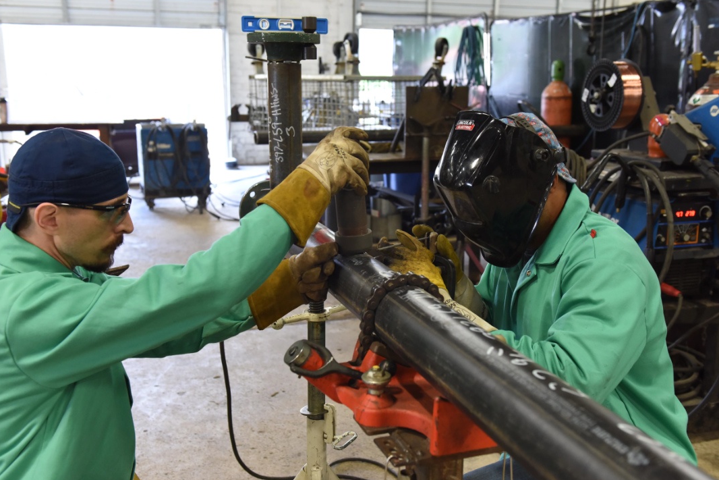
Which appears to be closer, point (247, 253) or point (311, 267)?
point (247, 253)

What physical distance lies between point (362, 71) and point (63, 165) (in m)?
10.5

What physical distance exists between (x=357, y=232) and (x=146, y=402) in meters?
2.08

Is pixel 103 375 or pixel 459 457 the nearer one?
pixel 459 457

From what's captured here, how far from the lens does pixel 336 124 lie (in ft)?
16.1

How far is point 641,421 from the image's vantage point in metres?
1.29

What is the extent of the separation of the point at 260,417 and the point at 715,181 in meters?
2.08

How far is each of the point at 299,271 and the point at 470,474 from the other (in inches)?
27.3

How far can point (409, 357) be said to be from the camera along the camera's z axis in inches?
38.3

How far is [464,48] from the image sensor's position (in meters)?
7.16

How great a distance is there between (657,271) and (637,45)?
3.32 metres

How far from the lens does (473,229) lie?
1.41m

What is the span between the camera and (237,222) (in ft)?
22.1

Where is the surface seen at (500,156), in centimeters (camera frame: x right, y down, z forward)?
(29, -17, 134)

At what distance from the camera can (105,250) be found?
1.28 metres

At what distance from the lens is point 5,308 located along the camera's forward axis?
1.10 m

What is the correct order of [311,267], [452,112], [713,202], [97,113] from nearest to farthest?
[311,267]
[713,202]
[452,112]
[97,113]

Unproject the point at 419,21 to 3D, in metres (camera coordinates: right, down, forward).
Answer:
(0.99, -3.62, 10.88)

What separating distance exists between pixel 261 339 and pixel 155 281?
2684 mm

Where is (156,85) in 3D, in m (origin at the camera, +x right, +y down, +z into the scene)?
(-3.29, -2.50, 10.69)

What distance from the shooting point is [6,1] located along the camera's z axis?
9.36 metres

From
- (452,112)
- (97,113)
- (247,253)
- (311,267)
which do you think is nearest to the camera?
(247,253)

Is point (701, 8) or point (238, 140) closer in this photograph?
point (701, 8)
